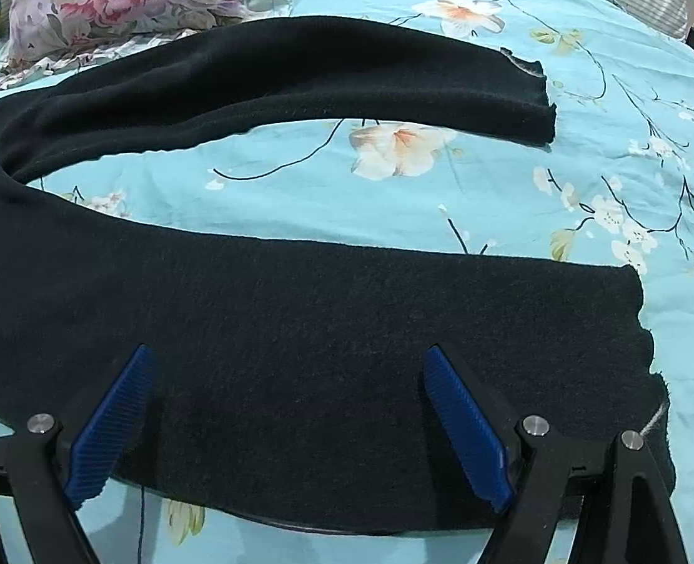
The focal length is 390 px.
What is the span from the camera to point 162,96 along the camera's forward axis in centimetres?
23.8

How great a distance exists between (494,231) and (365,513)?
0.467 feet

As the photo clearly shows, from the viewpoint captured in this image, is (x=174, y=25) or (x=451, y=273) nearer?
(x=451, y=273)

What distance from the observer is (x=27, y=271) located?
0.171m

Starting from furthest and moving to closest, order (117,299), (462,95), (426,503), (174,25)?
1. (174,25)
2. (462,95)
3. (117,299)
4. (426,503)

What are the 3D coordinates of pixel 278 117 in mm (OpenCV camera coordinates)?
(-44, -112, 242)

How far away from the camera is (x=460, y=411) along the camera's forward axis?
0.311 feet

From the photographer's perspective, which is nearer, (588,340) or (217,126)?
(588,340)

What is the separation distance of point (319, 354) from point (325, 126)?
156 millimetres

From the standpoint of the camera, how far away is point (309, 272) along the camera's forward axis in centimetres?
16.4

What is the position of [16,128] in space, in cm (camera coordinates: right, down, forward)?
(-27.7, -12.4, 21.6)

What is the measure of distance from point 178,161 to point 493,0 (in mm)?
397

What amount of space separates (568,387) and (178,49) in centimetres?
33.3

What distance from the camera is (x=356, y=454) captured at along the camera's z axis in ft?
0.409

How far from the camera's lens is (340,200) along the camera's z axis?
0.200m

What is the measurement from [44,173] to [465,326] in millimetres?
305

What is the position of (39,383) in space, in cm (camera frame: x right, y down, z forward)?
(-14.7, 5.6, 14.0)

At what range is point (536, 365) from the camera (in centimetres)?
13.2

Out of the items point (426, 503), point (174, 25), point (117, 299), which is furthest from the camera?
point (174, 25)

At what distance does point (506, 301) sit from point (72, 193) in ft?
0.888

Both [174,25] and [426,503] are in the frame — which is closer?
[426,503]

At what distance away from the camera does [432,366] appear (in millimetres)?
120

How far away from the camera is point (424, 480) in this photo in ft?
0.388
